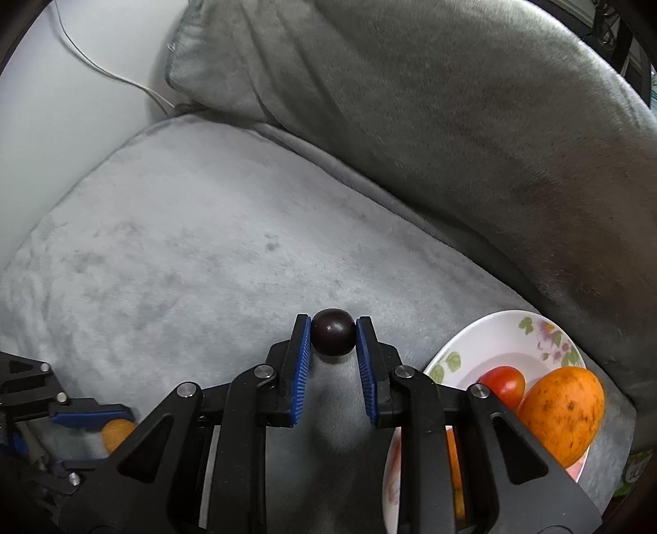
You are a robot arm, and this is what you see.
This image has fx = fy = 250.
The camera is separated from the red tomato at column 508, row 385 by 10.3cm.
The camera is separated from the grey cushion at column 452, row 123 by 12.5cm.
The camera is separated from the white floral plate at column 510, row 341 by 12.6cm.
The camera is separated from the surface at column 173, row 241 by 16.9cm.
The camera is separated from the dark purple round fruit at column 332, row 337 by 11.8cm.
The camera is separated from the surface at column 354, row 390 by 12.7cm.
